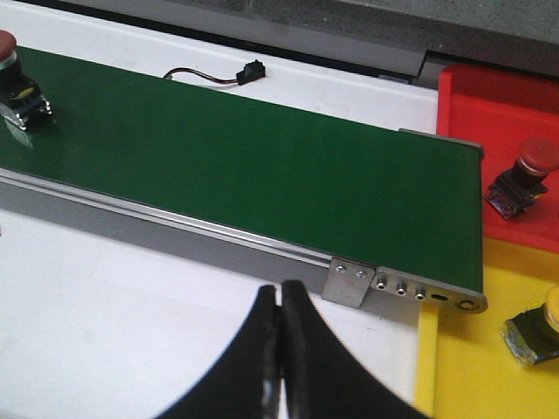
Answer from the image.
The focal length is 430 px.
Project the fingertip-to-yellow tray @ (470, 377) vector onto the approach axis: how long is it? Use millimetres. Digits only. 164
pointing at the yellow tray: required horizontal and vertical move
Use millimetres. right: 148 / down: 175
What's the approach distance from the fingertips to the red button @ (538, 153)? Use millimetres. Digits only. 267
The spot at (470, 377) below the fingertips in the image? yes
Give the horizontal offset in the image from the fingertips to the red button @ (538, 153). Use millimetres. right: 228
